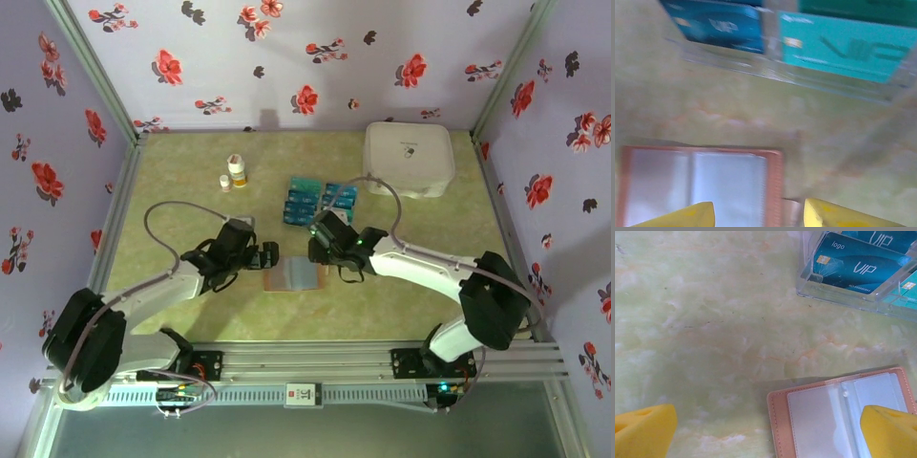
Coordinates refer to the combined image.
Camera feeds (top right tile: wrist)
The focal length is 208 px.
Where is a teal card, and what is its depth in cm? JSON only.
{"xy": [849, 45], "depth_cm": 13.9}
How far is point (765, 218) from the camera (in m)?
0.179
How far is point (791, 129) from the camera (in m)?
0.181
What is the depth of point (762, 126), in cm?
18.7
